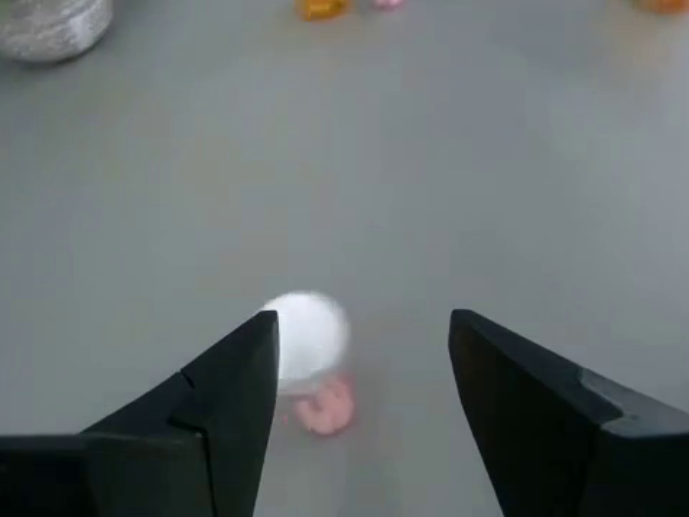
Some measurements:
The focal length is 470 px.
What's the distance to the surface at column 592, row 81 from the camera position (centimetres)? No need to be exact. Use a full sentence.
Looking through the camera, the surface at column 592, row 81 is about 27 centimetres away.

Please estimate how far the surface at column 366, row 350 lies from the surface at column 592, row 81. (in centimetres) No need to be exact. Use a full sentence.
The direct distance between the surface at column 366, row 350 and the surface at column 592, row 81 works out to 21 centimetres.

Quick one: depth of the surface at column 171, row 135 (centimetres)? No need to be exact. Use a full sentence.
The surface at column 171, row 135 sits 28 centimetres from the camera.

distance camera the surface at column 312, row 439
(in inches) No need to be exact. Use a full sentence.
Measured from the camera, the surface at column 312, row 439 is 7 inches away.

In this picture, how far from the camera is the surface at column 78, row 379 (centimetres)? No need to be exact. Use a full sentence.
The surface at column 78, row 379 is at a depth of 19 centimetres.

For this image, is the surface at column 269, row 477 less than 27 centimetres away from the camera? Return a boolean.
true

